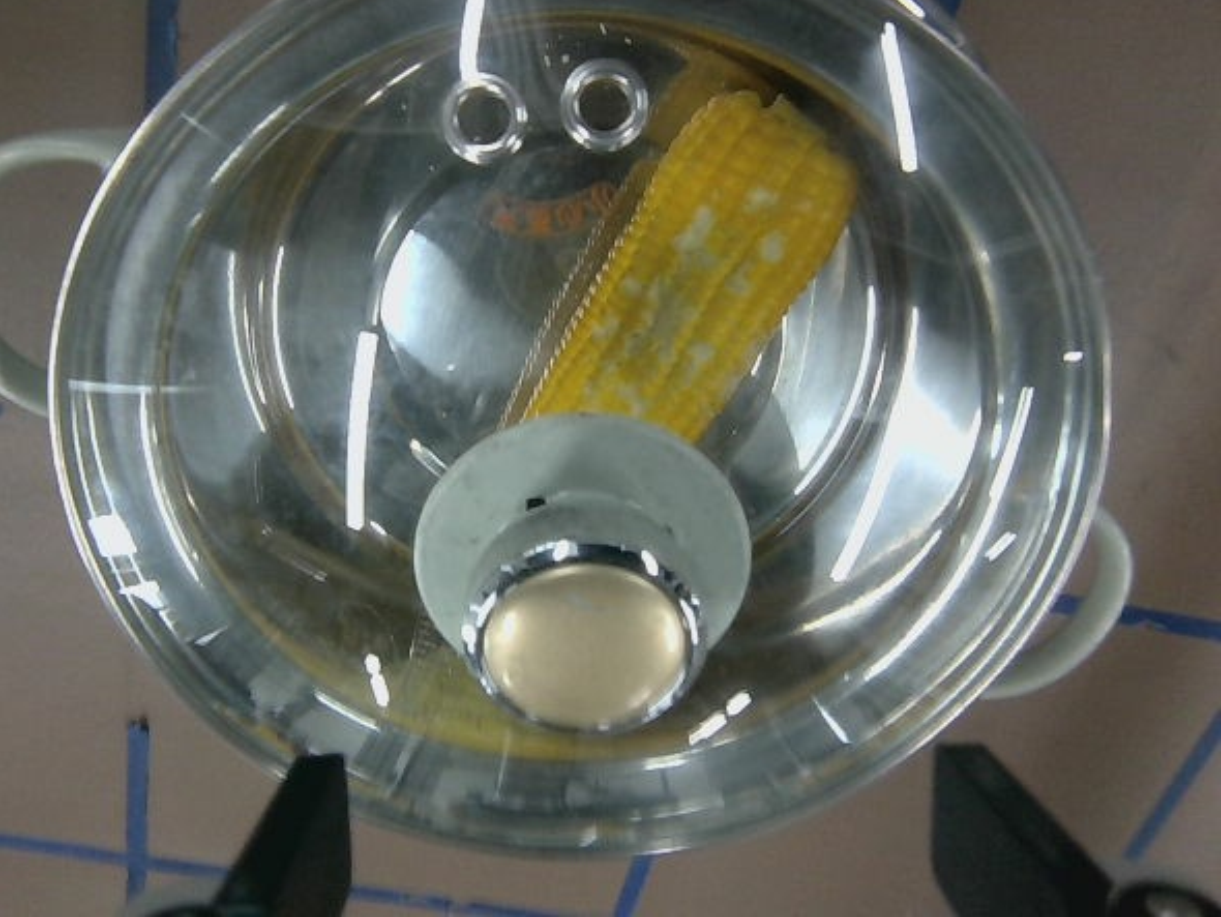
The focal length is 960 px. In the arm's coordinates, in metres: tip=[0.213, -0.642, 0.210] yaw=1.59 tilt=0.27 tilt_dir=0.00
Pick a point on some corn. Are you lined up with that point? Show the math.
Corn: at (663, 326)
Going straight down, the gripper lands at: (627, 698)
Offset right in the image ≈ 0.016 m
Offset up in the image ≈ 0.041 m
Image right, in the arm's axes = (cos(yaw), sin(yaw)) = (cos(1.59), sin(1.59)) = (-0.019, 1.000)
Image up, in the arm's axes = (-sin(yaw), cos(yaw)) = (-1.000, -0.019)
Move = offset right × image right + offset up × image up = 0.016 × (-0.019, 1.000) + 0.041 × (-1.000, -0.019) = (-0.041, 0.015) m
Goal = tip + move = (0.213, -0.642) + (-0.041, 0.015) = (0.172, -0.627) m
Distance to move = √((-0.041)² + 0.015²) = 0.044 m
Lined up (within 0.02 m)? 0.044 ≥ 0.02, so no
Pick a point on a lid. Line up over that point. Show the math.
Lid: at (679, 181)
Going straight down, the gripper lands at: (627, 698)
Offset right in the image ≈ 0.019 m
Offset up in the image ≈ 0.078 m
Image right, in the arm's axes = (cos(yaw), sin(yaw)) = (cos(1.59), sin(1.59)) = (-0.019, 1.000)
Image up, in the arm's axes = (-sin(yaw), cos(yaw)) = (-1.000, -0.019)
Move = offset right × image right + offset up × image up = 0.019 × (-0.019, 1.000) + 0.078 × (-1.000, -0.019) = (-0.078, 0.018) m
Goal = tip + move = (0.213, -0.642) + (-0.078, 0.018) = (0.135, -0.624) m
Distance to move = √((-0.078)² + 0.018²) = 0.080 m
Lined up already (within 0.02 m)? 0.080 ≥ 0.02, so no
